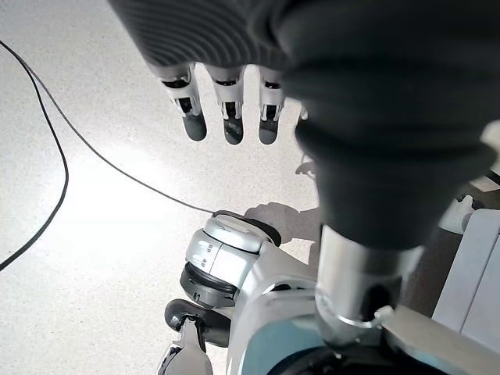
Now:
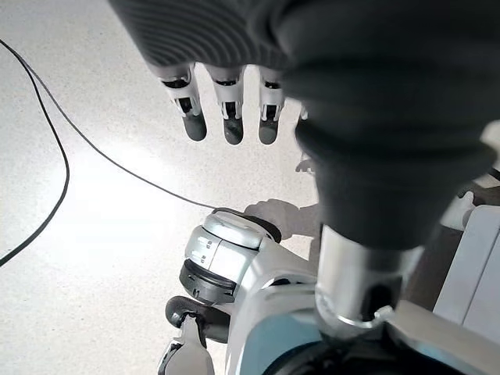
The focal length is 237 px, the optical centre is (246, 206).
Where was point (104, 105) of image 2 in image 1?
[105, 108]
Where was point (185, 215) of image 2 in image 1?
[185, 218]
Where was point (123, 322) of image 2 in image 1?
[122, 325]
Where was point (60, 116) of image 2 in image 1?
[61, 119]
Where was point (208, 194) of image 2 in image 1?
[209, 198]
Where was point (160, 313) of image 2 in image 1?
[159, 316]
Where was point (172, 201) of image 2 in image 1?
[172, 203]
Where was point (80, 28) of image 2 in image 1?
[82, 32]
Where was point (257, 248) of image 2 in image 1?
[257, 252]
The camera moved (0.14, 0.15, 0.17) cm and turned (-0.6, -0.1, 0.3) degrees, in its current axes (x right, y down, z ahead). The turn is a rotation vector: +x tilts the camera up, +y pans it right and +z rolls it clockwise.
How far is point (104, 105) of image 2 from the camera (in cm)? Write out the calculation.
Match in image 1: (105, 108)
Lens distortion: small
With the camera's turn undone = (105, 108) rotated by (0.6, 0.1, -0.3) degrees = (104, 106)
Disparity in y = 106 - 105 = 1 px, too small to triangulate
Depth by eye: about 57.0 cm
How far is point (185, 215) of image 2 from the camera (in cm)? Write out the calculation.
Match in image 1: (185, 218)
Lens distortion: small
With the camera's turn undone = (185, 218) rotated by (0.6, 0.1, -0.3) degrees = (186, 216)
Disparity in x = 186 - 185 = 1 px, too small to triangulate
Depth by eye: about 61.2 cm
